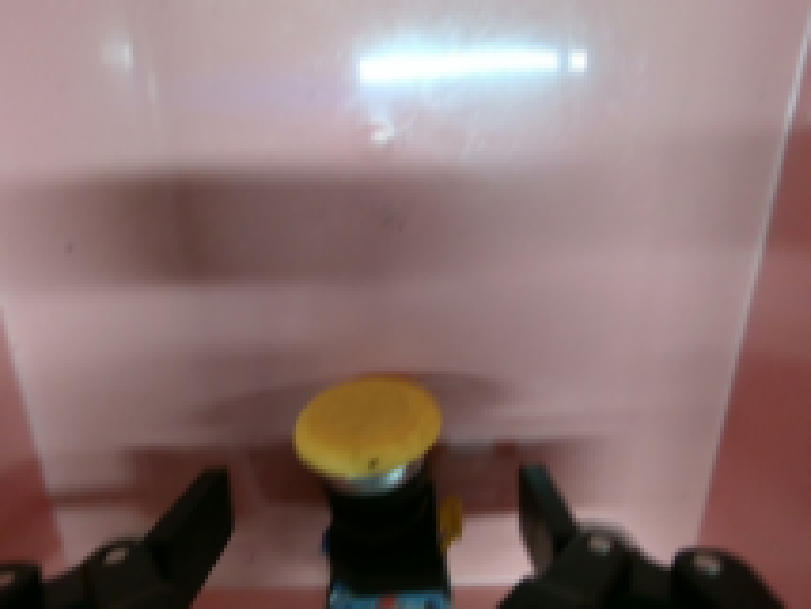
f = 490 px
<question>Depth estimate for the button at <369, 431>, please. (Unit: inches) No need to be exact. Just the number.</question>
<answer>5</answer>
